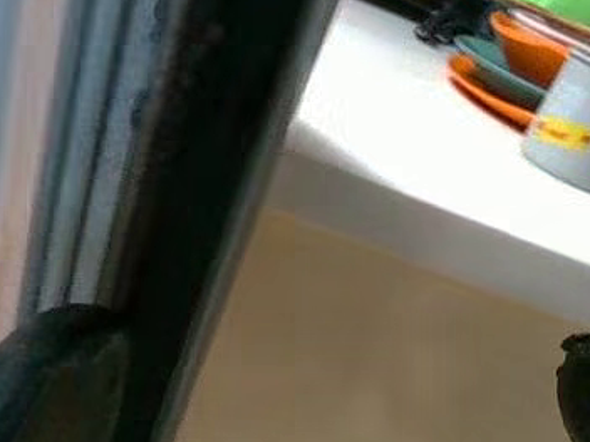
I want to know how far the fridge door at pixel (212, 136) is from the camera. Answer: ~9.4 centimeters
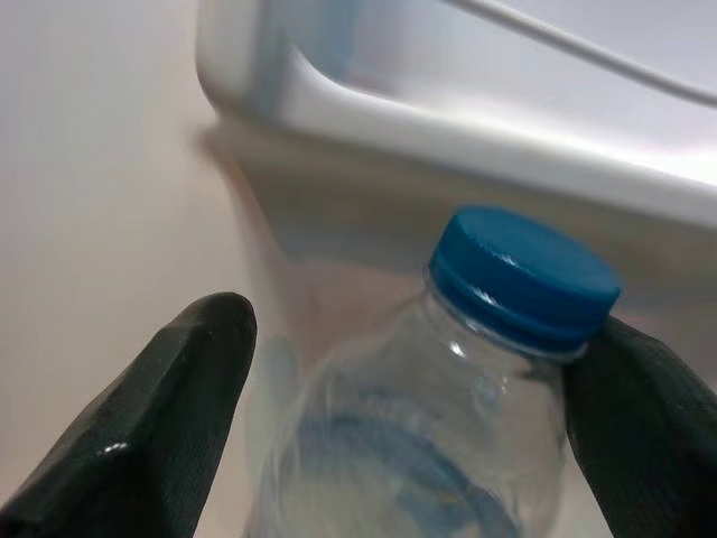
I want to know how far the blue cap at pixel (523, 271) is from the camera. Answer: ~6.3 centimeters
